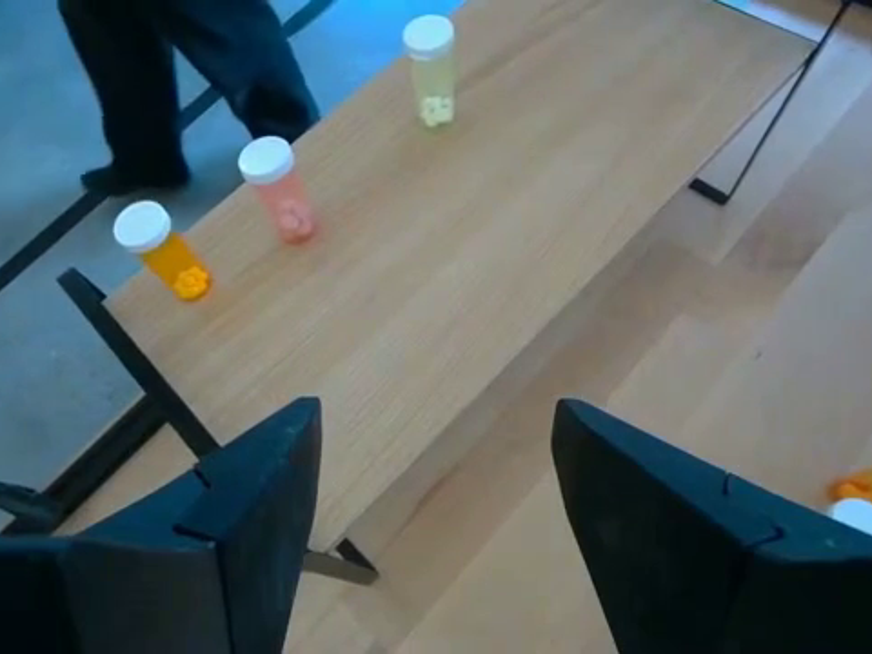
Horizontally in the photo, is the path from the pale yellow bottle at <431, 35> to the orange medicine bottle at <144, 235> to the right or to the left?
left
To bring the pale yellow bottle at <431, 35> to the pink bottle at <269, 155>, is the motion to the right or to the left in the image?
left
Should the gripper move down or up in the image to stay away from the pale yellow bottle at <431, 35>?
down
Suppose the gripper extends 20in forward. Do the fingertips end up short of the point level with the pale yellow bottle at <431, 35>? True or false?
false
